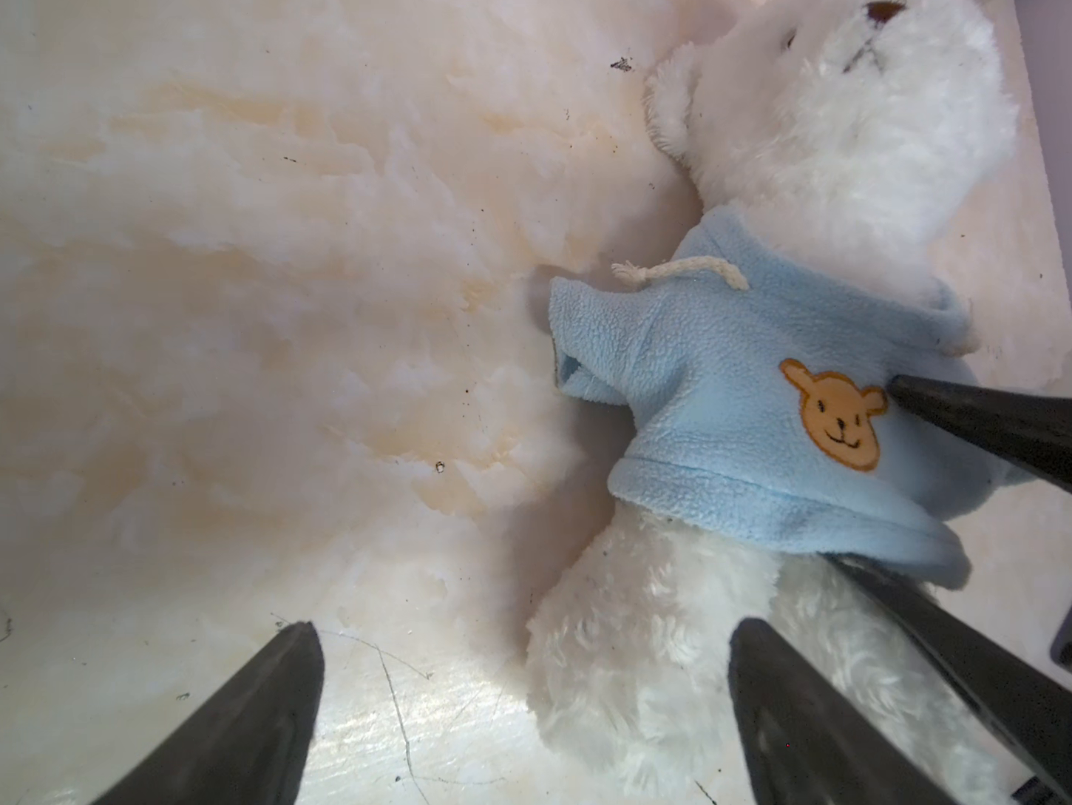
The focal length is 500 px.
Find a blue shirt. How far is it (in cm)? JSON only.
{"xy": [776, 451], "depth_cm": 15.5}
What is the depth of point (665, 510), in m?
0.16
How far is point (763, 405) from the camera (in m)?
0.16
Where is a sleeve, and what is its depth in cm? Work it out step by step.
Position in the image: (599, 322)
Endpoints: (584, 398), (602, 292)
Size in the image = √((602 − 584)² + (398 − 292)²) = 108 px
True size ≈ 4.0 cm
Depth = focal length × true size / size in the image = 500 × 4.0 / 108 = 18.5 cm
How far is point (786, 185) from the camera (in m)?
0.20
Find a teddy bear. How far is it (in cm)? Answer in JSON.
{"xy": [835, 121], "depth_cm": 18.6}
